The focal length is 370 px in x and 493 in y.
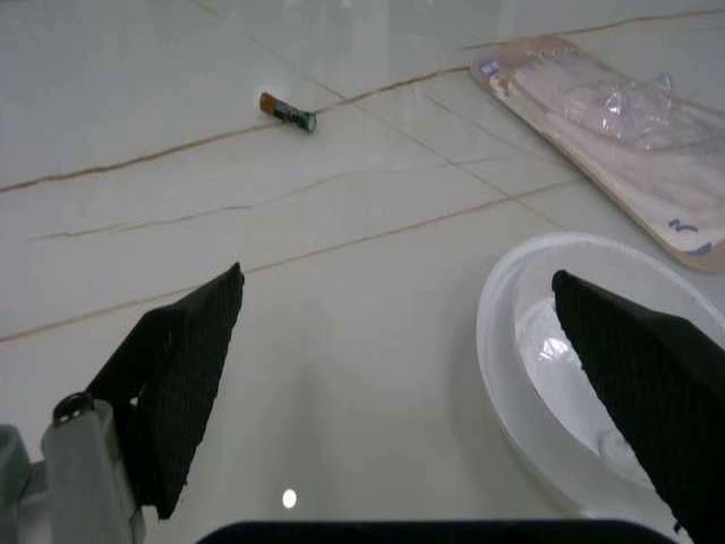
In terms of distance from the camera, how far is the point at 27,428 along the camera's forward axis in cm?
14.2

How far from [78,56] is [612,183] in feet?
1.404

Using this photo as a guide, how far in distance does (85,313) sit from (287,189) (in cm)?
11.2

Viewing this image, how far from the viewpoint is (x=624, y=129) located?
0.774 ft

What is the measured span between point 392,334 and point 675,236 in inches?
6.04

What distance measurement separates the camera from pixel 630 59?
0.996ft

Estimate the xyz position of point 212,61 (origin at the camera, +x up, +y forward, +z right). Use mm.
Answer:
(137, 316, -125)

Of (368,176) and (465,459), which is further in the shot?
(368,176)

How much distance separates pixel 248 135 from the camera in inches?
9.96

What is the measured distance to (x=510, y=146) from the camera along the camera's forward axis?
24.0cm

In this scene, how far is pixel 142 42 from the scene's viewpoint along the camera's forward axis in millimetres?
341

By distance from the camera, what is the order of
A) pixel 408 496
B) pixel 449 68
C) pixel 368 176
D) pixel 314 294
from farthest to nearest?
pixel 449 68 → pixel 368 176 → pixel 314 294 → pixel 408 496

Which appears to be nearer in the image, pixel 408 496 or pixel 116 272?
pixel 408 496

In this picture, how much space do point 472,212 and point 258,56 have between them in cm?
22.2

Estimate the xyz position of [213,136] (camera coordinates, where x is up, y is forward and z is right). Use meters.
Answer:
(0.070, 0.252, -0.099)

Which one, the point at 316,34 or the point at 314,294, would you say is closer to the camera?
the point at 314,294

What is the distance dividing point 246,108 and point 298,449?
0.670 feet

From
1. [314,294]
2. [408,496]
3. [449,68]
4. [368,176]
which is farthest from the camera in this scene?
[449,68]

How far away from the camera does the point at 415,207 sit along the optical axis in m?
0.209

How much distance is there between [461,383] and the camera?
0.150 metres

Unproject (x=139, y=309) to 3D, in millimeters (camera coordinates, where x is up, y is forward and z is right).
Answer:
(-13, 172, -103)

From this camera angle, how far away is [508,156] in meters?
0.233
